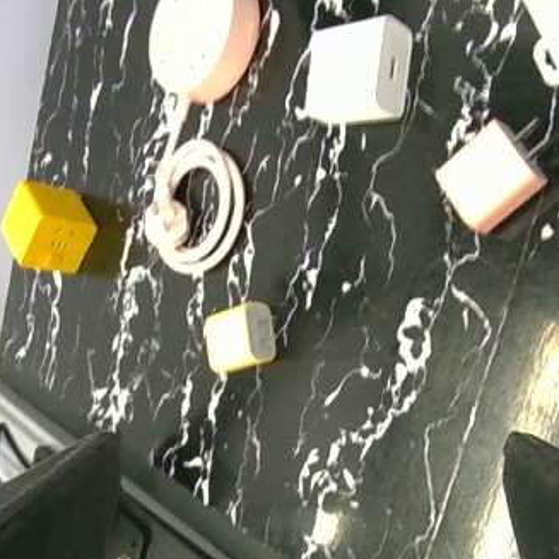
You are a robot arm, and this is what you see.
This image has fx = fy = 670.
Prompt: If this photo were mirrored horizontally, which would appear on the left, the white socket block seen at 358,74 or the yellow cube seen at 47,228?
A: the white socket block
B: the yellow cube
Response: A

Prompt: If this photo were printed on thin paper and held up to a light, would the white socket block seen at 358,74 look to the right or left of the yellow cube seen at 47,228 when seen from the front?
A: right
B: left
Response: A

Prompt: Which of the white socket block seen at 358,74 or the yellow cube seen at 47,228 would a ball rolled straight from the camera at constant speed hit first, if aimed at each in turn?
A: the white socket block
B: the yellow cube
Response: A

Prompt: Would the white socket block seen at 358,74 take up less of the picture if it were relocated to the yellow cube seen at 47,228's position?
A: yes
B: no
Response: A

